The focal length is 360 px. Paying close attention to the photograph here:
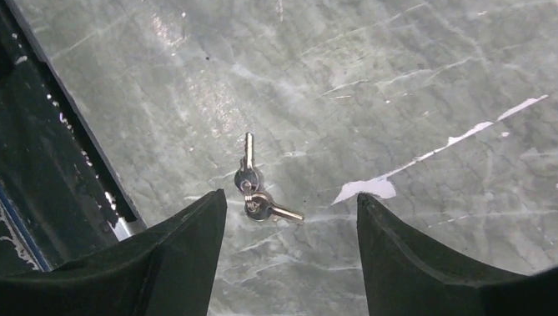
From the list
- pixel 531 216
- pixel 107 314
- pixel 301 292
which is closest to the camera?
pixel 107 314

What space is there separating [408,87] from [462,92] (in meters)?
0.03

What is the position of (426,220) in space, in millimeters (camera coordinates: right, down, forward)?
(76, 32, 182)

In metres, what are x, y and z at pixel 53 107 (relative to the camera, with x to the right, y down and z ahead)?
(-0.128, -0.029, 0.213)

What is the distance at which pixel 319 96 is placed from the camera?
18.4 centimetres

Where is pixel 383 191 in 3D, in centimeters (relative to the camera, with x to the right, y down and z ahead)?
(5.4, 1.7, 18.4)

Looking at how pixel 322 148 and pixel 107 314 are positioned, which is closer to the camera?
pixel 107 314

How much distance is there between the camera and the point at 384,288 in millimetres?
93

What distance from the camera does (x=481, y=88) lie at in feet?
0.55

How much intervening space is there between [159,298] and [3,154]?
19.5cm

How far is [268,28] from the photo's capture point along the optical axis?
184mm

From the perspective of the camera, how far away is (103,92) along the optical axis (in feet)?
0.68

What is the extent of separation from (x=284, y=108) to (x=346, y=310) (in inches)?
4.55

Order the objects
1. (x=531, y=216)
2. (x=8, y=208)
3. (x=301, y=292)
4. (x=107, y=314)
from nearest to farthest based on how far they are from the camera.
(x=107, y=314) < (x=531, y=216) < (x=301, y=292) < (x=8, y=208)

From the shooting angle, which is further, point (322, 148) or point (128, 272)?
point (322, 148)

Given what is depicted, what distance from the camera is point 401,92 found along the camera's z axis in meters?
0.17

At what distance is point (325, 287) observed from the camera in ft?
0.65

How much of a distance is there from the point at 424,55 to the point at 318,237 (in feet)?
0.35

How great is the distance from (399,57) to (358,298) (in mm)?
129

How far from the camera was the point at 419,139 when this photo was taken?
177 millimetres

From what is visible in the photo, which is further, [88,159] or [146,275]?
[88,159]

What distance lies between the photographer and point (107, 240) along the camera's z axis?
21.9cm

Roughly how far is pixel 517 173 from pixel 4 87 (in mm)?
282
